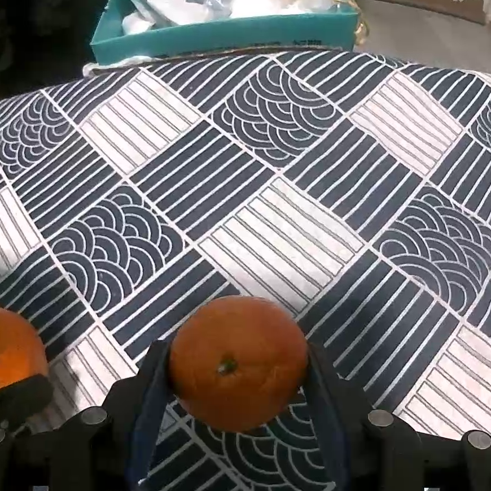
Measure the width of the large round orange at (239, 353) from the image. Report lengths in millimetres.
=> roughly 44 millimetres
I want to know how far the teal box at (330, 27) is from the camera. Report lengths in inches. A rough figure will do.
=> roughly 14 inches
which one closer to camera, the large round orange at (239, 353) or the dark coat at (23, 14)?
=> the large round orange
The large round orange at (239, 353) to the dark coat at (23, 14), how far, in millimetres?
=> roughly 690 millimetres
